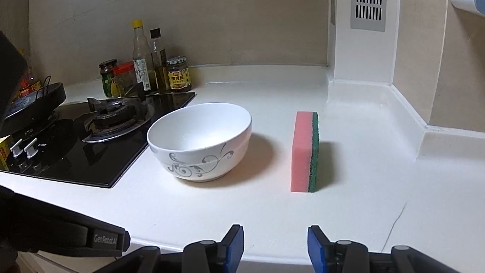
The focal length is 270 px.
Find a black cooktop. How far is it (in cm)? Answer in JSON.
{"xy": [67, 159], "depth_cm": 43.4}
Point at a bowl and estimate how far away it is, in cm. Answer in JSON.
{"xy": [207, 127], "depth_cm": 45.0}
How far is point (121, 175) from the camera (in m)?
0.393
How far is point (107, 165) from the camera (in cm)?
41.2
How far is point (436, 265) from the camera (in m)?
0.068
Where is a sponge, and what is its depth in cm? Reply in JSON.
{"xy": [305, 140], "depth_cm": 33.6}
